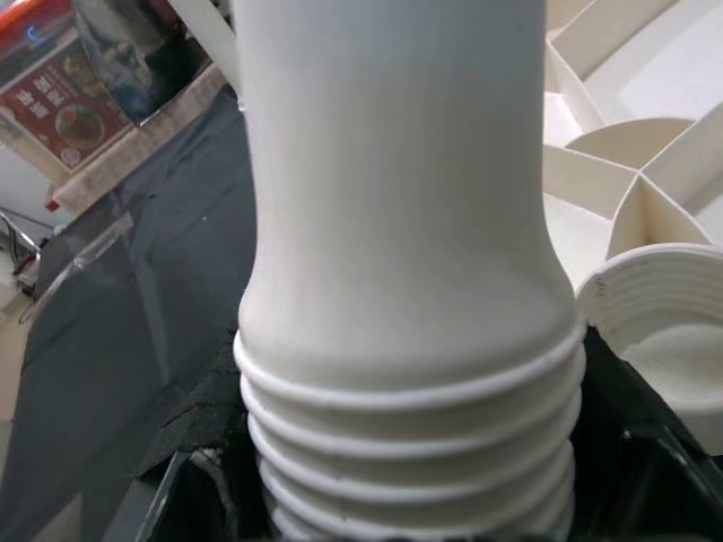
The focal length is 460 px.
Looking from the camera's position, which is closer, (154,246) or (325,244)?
(325,244)

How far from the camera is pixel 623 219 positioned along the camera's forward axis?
0.181 m

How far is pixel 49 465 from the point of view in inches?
12.72

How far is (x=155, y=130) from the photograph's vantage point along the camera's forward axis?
1045 mm

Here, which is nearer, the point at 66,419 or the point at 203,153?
the point at 66,419

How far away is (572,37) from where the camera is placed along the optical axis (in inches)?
11.61

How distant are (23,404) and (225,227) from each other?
0.775 feet

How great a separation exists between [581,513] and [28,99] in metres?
1.208

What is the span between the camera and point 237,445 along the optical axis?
6.3 cm

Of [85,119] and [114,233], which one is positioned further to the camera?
[85,119]

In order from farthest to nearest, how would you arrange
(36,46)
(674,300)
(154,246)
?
(36,46), (154,246), (674,300)

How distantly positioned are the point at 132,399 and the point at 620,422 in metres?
0.339

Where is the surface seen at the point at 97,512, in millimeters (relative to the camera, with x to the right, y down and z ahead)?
(-156, 141, 267)

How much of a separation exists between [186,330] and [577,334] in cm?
33.3

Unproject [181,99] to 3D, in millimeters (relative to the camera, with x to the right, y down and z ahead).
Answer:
(-423, -393, 1051)

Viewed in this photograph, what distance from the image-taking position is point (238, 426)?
0.064 meters

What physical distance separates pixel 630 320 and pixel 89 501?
31.1 centimetres

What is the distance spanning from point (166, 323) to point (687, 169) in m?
0.357

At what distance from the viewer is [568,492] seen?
0.212 ft

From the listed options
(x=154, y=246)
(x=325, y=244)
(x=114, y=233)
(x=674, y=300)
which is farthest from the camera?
(x=114, y=233)

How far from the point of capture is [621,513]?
0.205 ft

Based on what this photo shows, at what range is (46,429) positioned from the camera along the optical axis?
1.173 feet

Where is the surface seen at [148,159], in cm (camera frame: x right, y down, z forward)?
(-36.0, -18.5, 76.0)
